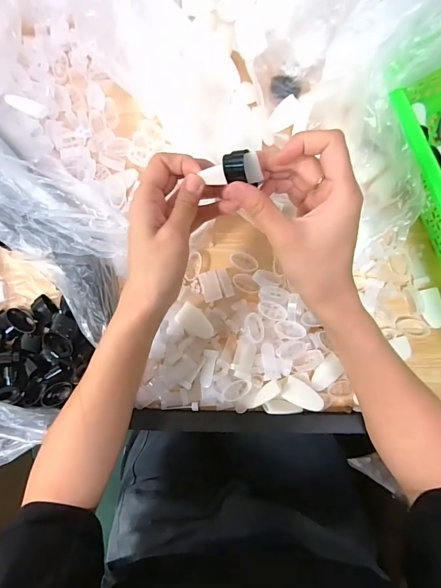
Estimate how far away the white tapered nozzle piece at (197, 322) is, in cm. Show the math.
Edges: (183, 304), (212, 337)
Actual span ≈ 4.7 cm
Span in the image = sqrt((212 - 183)^2 + (337 - 304)^2) = 44 px
Focal length ≈ 370 px
Depth = focal length * actual span / span in the image = 370 * 4.7 / 44 = 39.5 cm
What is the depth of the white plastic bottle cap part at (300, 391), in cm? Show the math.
Edges: (282, 383), (324, 407)
Actual span ≈ 5.0 cm
Span in the image = sqrt((324 - 282)^2 + (407 - 383)^2) = 48 px
Depth = focal length * actual span / span in the image = 370 * 5.0 / 48 = 38.5 cm
